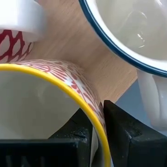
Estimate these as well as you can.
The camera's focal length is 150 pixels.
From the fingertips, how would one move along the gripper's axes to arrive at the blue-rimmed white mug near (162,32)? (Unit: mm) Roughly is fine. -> 66 millimetres right, 51 millimetres up and 66 millimetres forward.
